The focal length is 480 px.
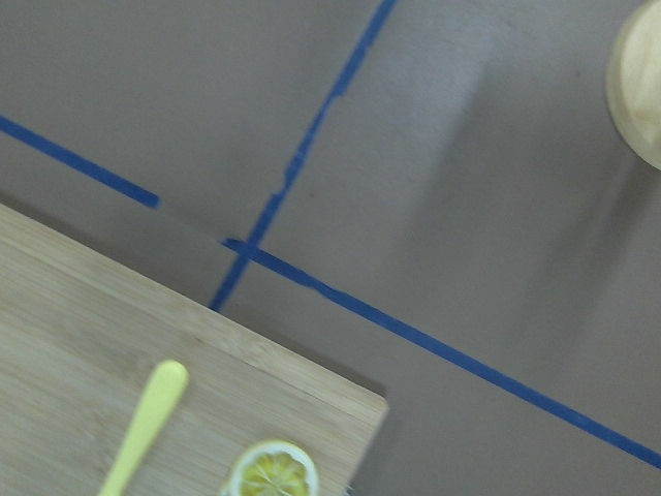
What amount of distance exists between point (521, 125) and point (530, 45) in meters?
0.061

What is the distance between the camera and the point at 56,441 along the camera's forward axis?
1.012ft

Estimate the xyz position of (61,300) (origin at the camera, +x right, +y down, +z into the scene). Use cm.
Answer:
(-17.9, 3.6, 31.5)

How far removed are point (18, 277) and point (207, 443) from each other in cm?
16.6

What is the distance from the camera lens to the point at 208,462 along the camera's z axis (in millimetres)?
315

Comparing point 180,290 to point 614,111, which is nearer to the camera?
point 180,290

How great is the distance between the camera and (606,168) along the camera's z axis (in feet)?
1.175

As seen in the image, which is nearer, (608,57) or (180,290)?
(180,290)

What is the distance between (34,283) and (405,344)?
255mm

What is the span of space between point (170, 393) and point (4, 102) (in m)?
0.231

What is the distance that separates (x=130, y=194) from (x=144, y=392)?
5.28 inches

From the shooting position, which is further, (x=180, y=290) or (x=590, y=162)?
(x=590, y=162)

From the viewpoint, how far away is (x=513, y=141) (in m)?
0.353

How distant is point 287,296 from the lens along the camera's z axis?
0.338 meters

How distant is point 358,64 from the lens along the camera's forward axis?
1.138 feet

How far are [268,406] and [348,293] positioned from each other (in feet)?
0.308

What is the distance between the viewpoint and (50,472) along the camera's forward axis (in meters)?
0.307

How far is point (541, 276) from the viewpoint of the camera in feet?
1.156

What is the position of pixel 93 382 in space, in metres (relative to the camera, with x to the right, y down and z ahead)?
(-0.156, 0.090, 0.313)

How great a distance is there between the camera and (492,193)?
1.152 feet

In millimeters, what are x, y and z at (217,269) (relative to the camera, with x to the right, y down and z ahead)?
(-80, 16, 335)
